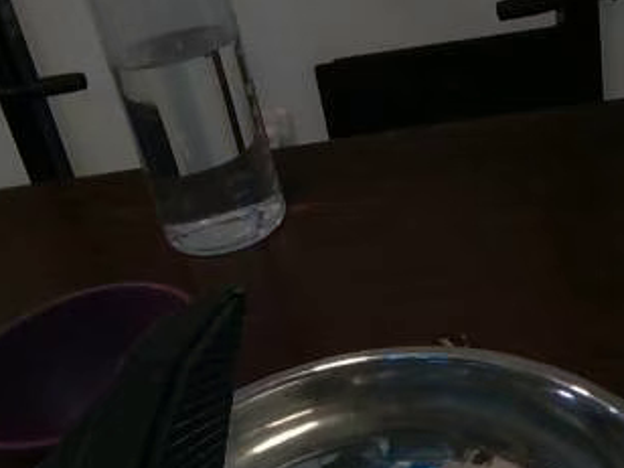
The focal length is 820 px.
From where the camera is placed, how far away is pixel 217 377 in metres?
0.095

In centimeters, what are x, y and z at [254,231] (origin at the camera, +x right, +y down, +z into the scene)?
(-3.2, -0.1, 47.9)

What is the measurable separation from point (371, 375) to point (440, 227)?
19.9 cm

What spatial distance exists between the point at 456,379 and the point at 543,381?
0.028 m

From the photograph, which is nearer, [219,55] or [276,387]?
[276,387]

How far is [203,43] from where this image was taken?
410mm

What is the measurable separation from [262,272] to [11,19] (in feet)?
3.375

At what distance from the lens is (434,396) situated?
265mm

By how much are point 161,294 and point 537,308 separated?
0.166m

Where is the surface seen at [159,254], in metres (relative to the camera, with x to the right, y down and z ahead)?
(-0.092, 0.012, 0.509)

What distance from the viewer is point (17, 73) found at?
1.332 meters

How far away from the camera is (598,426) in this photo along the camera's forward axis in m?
0.235

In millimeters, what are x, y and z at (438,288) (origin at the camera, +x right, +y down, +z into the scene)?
(62, 27, 401)

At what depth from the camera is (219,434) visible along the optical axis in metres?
0.095

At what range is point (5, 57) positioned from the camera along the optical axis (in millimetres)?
1313

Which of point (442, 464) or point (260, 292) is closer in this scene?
point (442, 464)

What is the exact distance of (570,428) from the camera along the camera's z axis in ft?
0.790

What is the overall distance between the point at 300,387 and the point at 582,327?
144 mm

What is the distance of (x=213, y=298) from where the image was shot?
4.15 inches

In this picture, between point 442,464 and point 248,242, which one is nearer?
point 442,464
